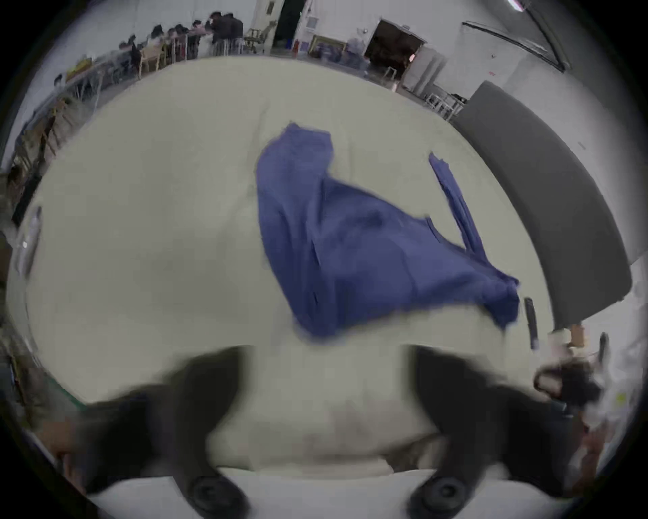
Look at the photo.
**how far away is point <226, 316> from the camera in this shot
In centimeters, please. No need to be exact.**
Roughly 16 cm from the viewpoint.

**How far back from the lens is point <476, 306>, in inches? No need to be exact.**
10 in, roughly.

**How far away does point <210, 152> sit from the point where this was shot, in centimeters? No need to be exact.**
Estimated at 24 cm.

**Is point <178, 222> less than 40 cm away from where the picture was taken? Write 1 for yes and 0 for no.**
1

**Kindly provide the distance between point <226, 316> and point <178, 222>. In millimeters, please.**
They're about 127 mm apart.

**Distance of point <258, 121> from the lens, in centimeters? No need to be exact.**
Somewhere near 30 cm.

